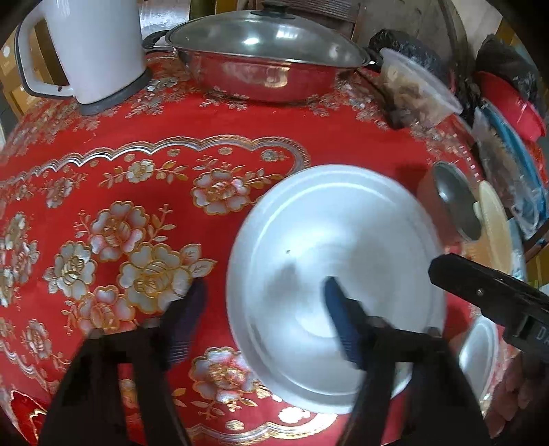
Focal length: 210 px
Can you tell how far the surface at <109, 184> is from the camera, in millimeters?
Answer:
163 mm.
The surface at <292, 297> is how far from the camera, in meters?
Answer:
0.139 m.
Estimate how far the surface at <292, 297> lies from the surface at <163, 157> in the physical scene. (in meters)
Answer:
0.168 m.
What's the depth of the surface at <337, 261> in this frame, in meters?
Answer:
0.152 m.
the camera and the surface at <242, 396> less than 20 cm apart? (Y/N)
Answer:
Y.
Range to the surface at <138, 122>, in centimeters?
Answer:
19.8 cm.
